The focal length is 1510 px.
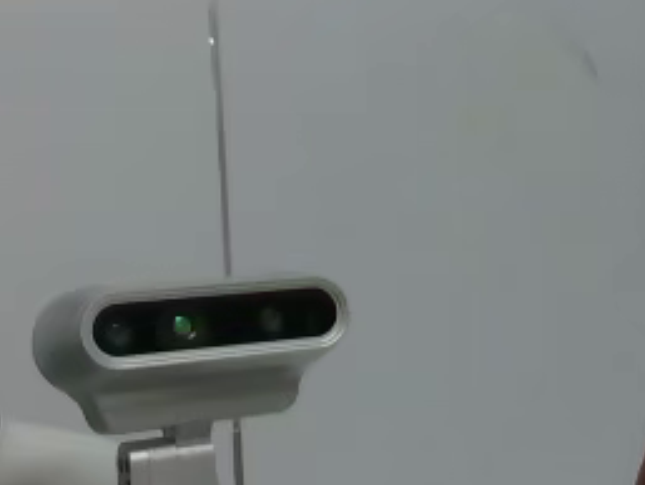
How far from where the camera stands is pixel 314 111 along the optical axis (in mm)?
928

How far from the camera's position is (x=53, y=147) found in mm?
888

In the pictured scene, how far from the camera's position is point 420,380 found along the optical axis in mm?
932

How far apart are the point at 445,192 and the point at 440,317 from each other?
0.257ft

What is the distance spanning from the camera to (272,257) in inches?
35.99

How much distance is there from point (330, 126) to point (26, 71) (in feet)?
0.59

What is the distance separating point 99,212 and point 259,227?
0.09m

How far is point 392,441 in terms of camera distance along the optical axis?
0.92 meters

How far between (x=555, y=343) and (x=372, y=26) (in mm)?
231

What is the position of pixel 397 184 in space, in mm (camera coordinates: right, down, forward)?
(46, -36, 938)

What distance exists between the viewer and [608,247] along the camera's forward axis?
971 mm

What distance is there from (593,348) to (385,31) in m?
0.24

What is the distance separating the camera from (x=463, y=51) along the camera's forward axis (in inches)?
37.66

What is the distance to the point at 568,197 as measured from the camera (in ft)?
3.17

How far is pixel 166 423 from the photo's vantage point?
518mm

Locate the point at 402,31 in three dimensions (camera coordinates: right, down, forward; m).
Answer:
(0.050, -0.132, 0.947)

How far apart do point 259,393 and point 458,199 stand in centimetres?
44.6

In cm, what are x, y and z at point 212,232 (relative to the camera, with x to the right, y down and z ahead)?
(-6.5, -0.6, 90.6)
